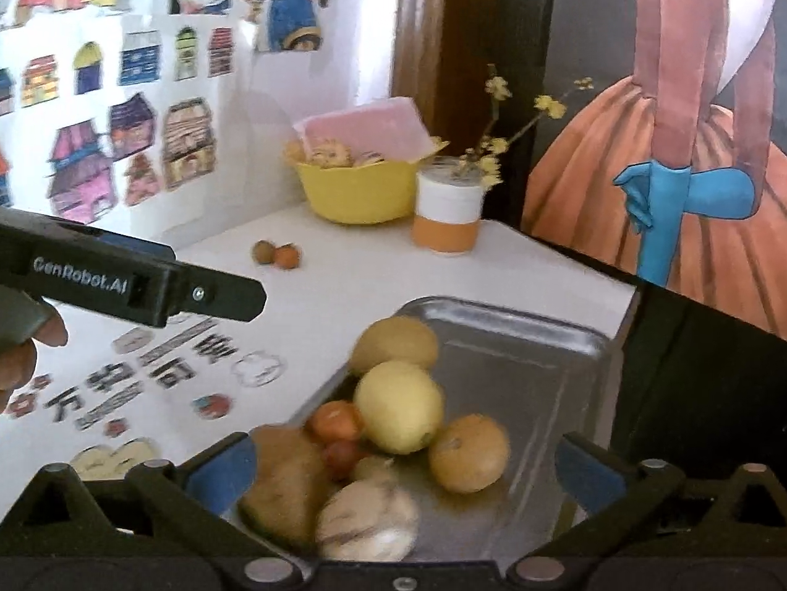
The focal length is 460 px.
Q: Camera-to-metal tray range?
(a) 22.1 cm (b) 37.2 cm
A: b
Q: the orange-white cup how wide
(a) 7.8 cm (b) 2.3 cm (c) 4.2 cm
A: a
